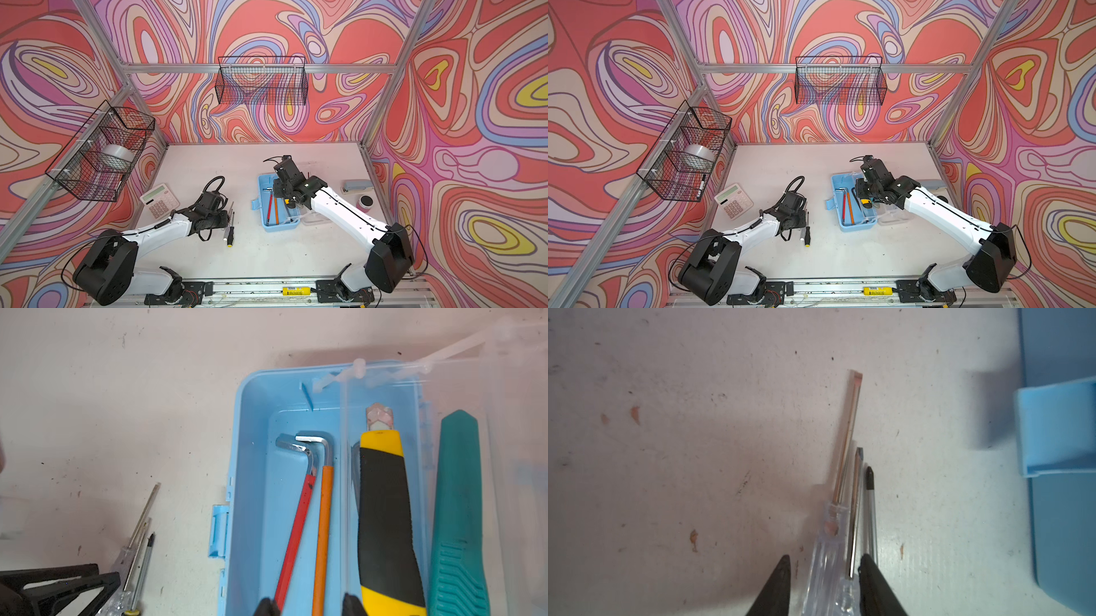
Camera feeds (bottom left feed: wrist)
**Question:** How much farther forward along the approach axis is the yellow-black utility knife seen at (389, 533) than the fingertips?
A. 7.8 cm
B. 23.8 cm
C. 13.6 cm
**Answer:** A

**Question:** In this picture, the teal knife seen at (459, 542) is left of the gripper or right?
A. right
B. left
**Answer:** A

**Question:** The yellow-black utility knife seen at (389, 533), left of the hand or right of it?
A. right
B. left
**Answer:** A

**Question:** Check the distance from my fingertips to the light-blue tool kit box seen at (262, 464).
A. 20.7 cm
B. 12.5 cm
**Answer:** A

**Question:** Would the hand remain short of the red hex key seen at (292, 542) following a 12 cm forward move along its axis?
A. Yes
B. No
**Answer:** A

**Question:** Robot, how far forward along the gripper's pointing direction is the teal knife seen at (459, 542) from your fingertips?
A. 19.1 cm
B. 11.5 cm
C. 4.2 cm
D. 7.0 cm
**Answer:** D

